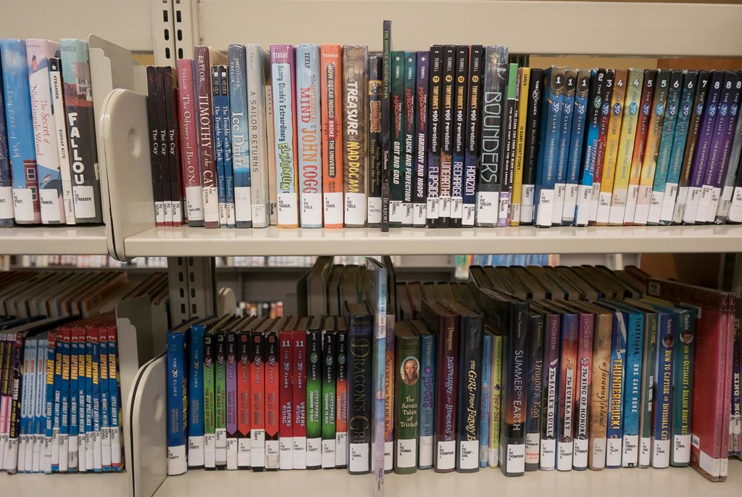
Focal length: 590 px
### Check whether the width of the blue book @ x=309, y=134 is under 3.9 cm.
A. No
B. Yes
B

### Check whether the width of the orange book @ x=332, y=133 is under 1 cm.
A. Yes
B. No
B

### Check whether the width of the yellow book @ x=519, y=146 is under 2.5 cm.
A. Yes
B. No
A

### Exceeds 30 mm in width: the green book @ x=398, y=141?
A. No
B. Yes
A

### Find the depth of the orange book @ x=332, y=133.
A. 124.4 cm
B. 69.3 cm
B

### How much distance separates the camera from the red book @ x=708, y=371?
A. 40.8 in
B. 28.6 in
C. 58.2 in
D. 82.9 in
B

